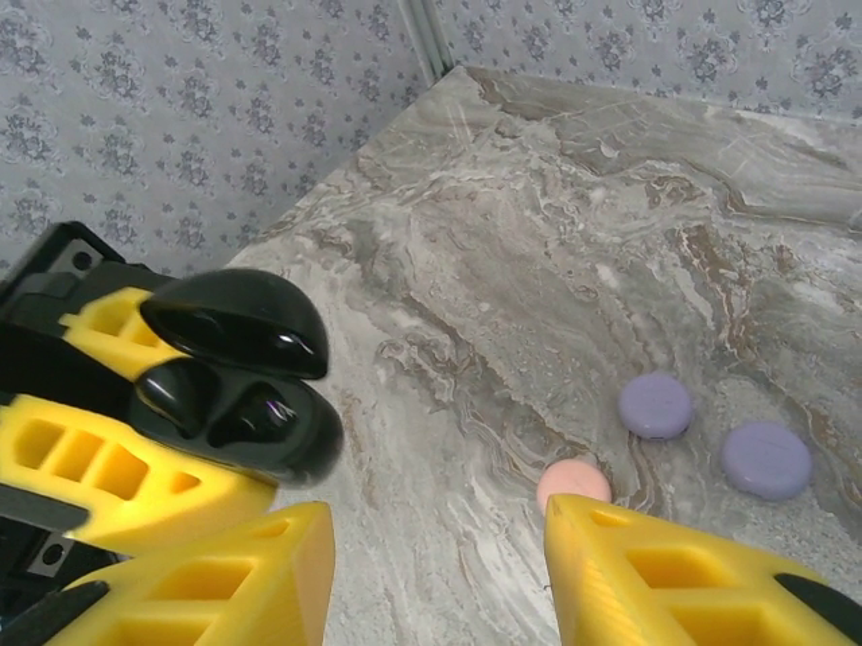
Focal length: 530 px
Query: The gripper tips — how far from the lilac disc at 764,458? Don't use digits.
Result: Thirty-one centimetres
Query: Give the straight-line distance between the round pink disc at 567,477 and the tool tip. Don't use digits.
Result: Twenty-nine centimetres
